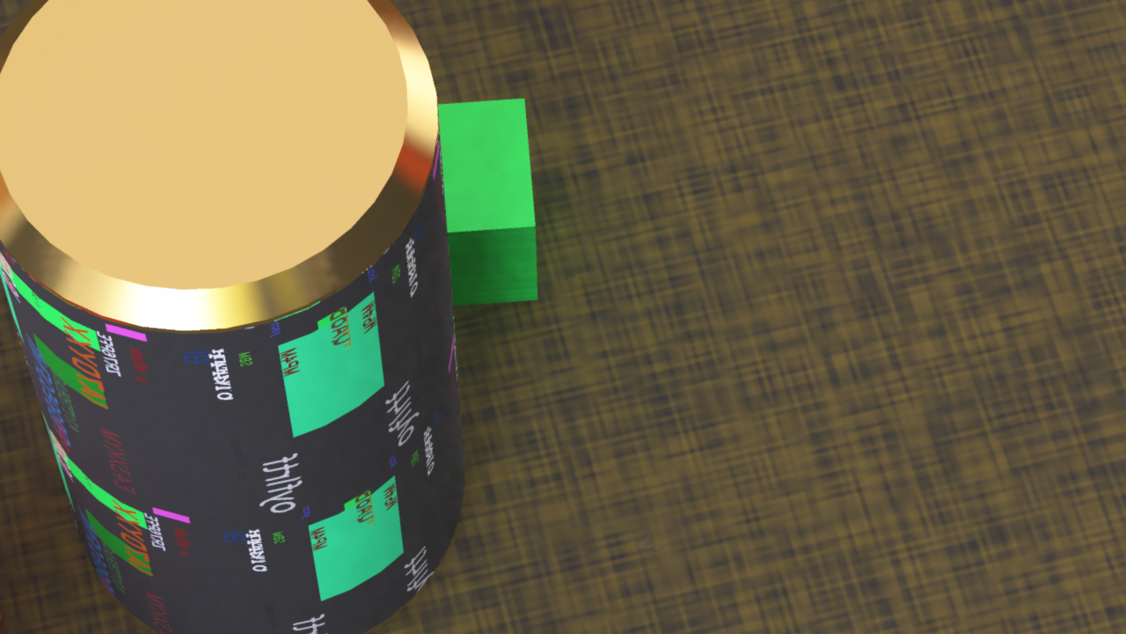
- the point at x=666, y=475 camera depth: 0.596 metres
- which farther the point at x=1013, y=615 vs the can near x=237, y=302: The point at x=1013, y=615
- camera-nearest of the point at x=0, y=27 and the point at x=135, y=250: The point at x=135, y=250
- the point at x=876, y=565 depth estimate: 0.588 metres
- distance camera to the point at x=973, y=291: 0.613 metres
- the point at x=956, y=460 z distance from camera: 0.597 metres
